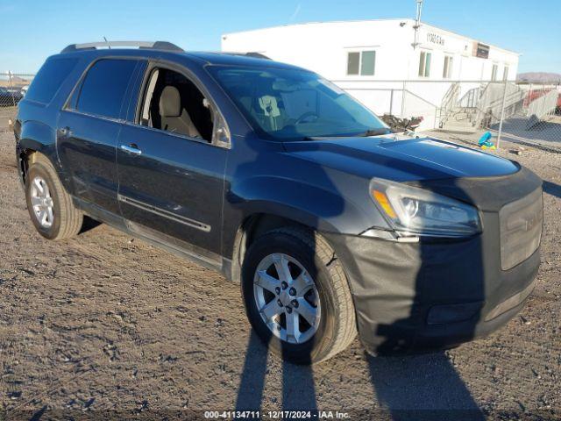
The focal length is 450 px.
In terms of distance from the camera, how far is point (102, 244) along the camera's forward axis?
479cm

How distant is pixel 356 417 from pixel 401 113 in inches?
588

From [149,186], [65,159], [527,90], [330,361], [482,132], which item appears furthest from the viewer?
[527,90]

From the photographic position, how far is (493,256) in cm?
237

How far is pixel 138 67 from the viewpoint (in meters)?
3.67

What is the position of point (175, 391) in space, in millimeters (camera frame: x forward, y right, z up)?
(2557, -601, -1038)

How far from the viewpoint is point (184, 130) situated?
3.68 metres

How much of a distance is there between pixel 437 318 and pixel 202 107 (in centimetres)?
254

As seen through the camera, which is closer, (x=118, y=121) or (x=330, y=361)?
(x=330, y=361)

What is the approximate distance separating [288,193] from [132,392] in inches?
56.8

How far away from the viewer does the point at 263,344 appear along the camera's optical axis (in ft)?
9.78

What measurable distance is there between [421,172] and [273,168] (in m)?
0.85

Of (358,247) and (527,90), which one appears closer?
(358,247)

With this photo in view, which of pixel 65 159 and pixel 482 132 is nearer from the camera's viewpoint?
pixel 65 159

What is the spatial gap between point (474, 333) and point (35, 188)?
4524 millimetres

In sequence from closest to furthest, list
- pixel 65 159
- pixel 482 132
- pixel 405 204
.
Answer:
1. pixel 405 204
2. pixel 65 159
3. pixel 482 132

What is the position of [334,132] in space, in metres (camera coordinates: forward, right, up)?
(3.34, 0.40, 0.58)

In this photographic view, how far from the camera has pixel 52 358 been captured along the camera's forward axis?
282 cm

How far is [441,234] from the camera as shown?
2.27m

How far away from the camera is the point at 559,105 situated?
2555cm

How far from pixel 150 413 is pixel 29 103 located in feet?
12.5

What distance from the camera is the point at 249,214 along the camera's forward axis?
279 centimetres

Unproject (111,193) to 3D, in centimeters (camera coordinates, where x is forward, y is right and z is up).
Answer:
(382, -145, 15)
